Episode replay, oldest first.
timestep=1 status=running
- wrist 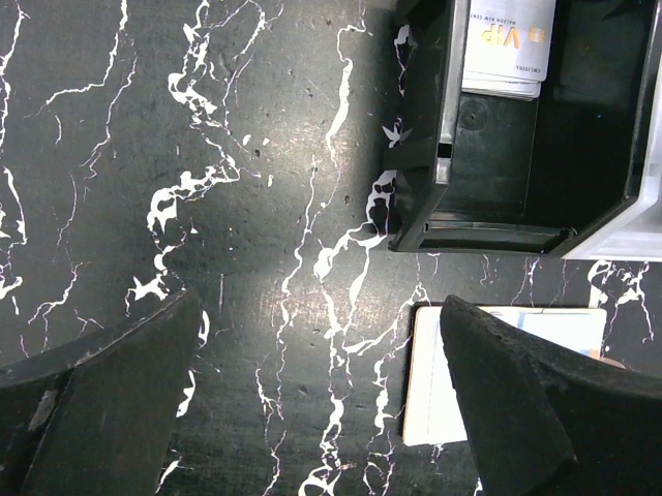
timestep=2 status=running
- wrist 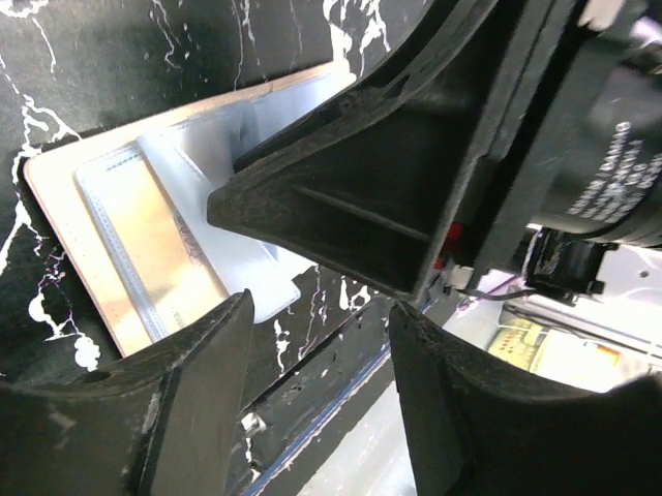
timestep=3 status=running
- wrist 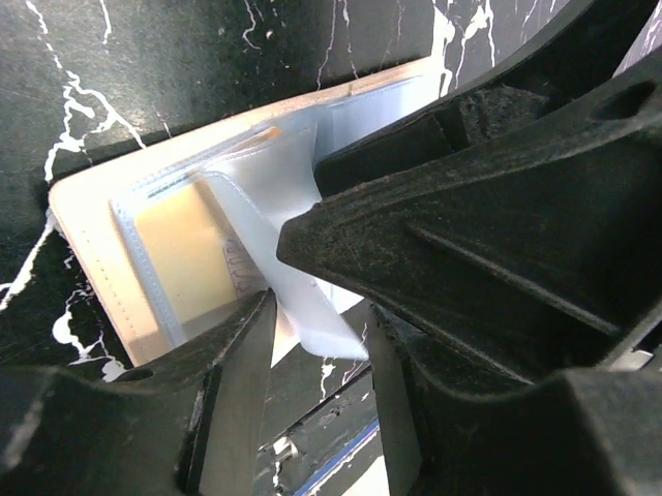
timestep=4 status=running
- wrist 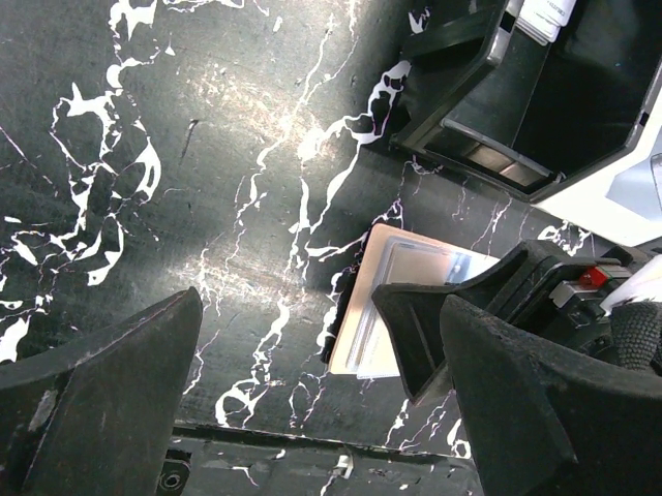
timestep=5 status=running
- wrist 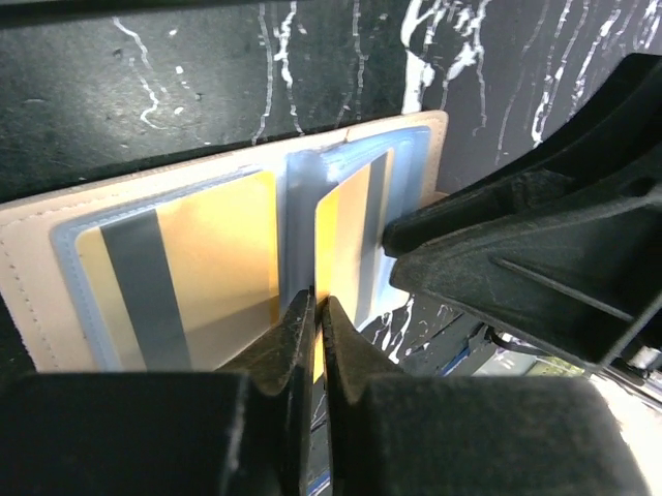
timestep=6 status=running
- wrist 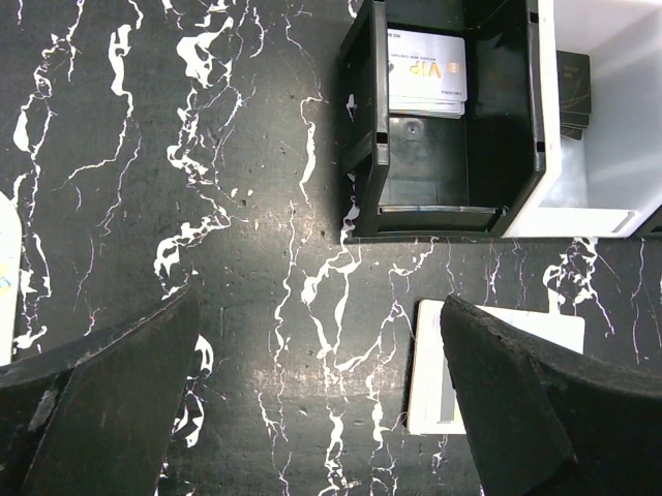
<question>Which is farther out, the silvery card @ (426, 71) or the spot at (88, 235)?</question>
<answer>the silvery card @ (426, 71)</answer>
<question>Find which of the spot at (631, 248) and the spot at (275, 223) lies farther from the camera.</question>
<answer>the spot at (631, 248)</answer>
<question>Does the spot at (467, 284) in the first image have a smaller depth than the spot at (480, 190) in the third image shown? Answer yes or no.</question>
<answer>no</answer>
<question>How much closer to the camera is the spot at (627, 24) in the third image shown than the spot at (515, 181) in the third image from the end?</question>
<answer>5.7 inches</answer>
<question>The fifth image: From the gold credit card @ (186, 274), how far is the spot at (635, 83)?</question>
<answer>6.6 inches</answer>
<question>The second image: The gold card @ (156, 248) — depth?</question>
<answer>6.0 inches</answer>
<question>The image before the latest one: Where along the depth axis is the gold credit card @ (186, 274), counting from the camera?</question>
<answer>4.5 inches</answer>
